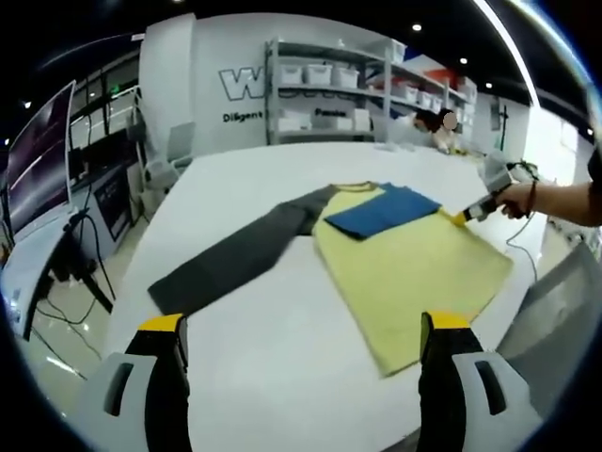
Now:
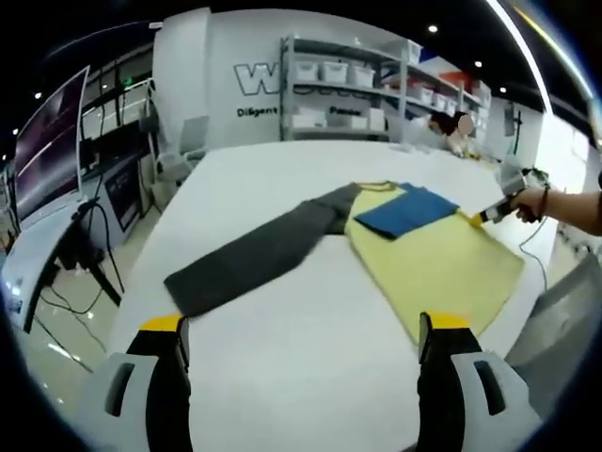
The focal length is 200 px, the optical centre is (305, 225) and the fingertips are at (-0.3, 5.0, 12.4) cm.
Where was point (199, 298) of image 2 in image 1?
[182, 303]
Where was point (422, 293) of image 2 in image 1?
[396, 292]
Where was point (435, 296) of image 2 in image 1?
[411, 294]
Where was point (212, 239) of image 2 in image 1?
[199, 244]
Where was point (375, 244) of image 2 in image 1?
[342, 244]
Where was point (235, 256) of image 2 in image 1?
[214, 261]
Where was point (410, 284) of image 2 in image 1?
[383, 284]
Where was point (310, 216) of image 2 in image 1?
[284, 218]
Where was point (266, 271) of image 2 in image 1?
[241, 275]
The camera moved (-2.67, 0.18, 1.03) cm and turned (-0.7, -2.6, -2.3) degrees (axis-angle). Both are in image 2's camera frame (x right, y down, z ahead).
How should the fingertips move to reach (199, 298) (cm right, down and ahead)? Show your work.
Same point in image 1: (182, 303)
Lens distortion: too large to triangulate
Depth ≈ 20.9 cm
Right of the camera ≈ -12.9 cm
Down from the camera ≈ 8.9 cm
From the fingertips = (right, down, depth) - fingertips = (-12.9, 8.9, 20.9) - (-0.3, 5.0, 12.4) = (-12.6, 3.9, 8.5) cm
If I closed now, would that point be between the fingertips? no
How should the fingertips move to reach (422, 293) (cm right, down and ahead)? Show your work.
Same point in image 1: (396, 292)
Lens distortion: too large to triangulate
Depth ≈ 21.8 cm
Right of the camera ≈ 15.3 cm
Down from the camera ≈ 8.8 cm
From the fingertips = (right, down, depth) - fingertips = (15.3, 8.8, 21.8) - (-0.3, 5.0, 12.4) = (15.6, 3.8, 9.4) cm
If I closed now, would that point be between the fingertips? no
